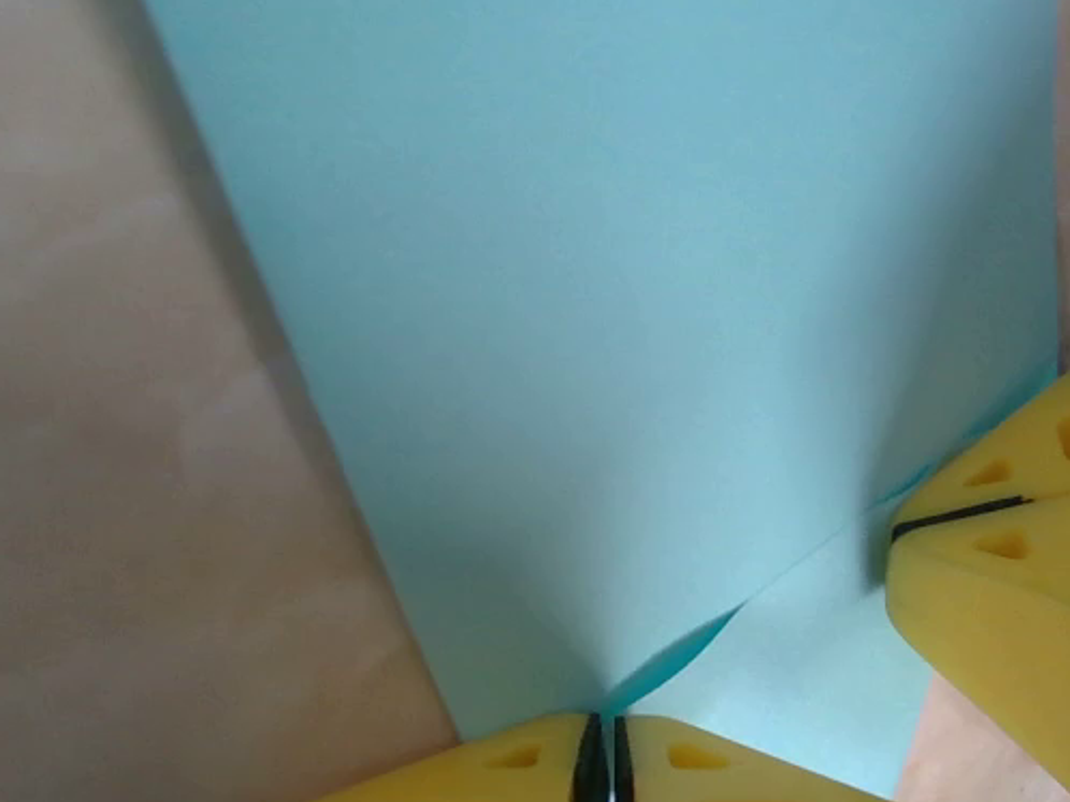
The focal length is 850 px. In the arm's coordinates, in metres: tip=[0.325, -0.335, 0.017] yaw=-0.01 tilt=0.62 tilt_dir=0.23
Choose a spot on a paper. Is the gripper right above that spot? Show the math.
Paper: pixel (649, 224)
Spot straight below the gripper: (596, 748)
Error right in the image ≈ 0.004 m
Error up in the image ≈ 0.057 m
Image right, in the arm's axes = (cos(yaw), sin(yaw)) = (cos(-0.01), sin(-0.01)) = (1.000, -0.010)
Image up, in the arm's axes = (-sin(yaw), cos(yaw)) = (0.010, 1.000)
Move = error right * image right + error up * image up = 0.004 * (1.000, -0.010) + 0.057 * (0.010, 1.000) = (0.005, 0.057) m
Target = tip + move = (0.325, -0.335) + (0.005, 0.057) = (0.330, -0.278) m
Distance to move = sqrt(0.005^2 + 0.057^2) = 0.057 m
Lined up (within 0.02 m)? 0.057 >= 0.02, so no
